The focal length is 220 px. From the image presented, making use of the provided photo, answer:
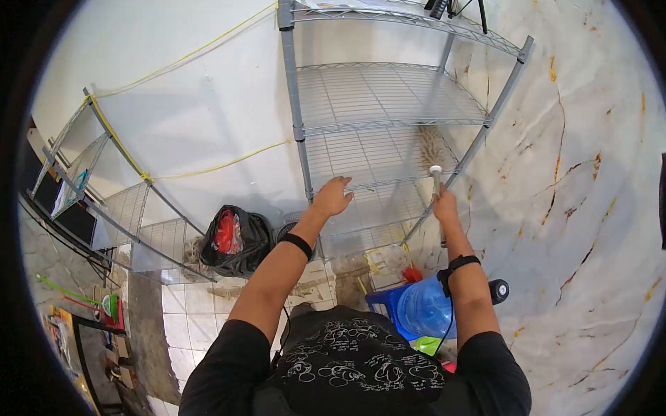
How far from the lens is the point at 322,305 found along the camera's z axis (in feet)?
4.33

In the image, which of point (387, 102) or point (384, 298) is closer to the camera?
point (387, 102)

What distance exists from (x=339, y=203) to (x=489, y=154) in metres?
0.57

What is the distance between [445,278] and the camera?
17.79 inches

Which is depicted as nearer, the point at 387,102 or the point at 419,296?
the point at 387,102

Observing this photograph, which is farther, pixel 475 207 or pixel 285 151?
pixel 285 151

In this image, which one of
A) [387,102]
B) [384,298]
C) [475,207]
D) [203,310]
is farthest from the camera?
[203,310]

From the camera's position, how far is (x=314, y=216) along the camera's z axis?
0.47m

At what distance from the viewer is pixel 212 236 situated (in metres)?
0.97

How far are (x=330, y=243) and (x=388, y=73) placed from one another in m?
1.17

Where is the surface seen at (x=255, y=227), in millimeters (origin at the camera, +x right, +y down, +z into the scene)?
(-370, 93, 977)

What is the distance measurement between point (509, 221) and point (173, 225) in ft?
5.78

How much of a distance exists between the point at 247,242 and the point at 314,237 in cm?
68.5

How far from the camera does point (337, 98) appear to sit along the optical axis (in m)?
0.52

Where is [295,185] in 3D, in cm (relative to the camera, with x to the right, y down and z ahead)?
(-21.2, -12.4, 119.0)

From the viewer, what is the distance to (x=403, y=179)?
693 mm

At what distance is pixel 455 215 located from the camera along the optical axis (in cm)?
50.1

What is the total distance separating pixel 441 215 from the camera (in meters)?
0.51

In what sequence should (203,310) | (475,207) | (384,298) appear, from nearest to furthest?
(475,207), (384,298), (203,310)

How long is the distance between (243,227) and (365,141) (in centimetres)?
71.4

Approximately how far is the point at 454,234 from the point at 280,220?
1181mm

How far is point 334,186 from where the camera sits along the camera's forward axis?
535 mm

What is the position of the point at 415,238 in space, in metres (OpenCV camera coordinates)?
(0.547, 0.209, 1.360)
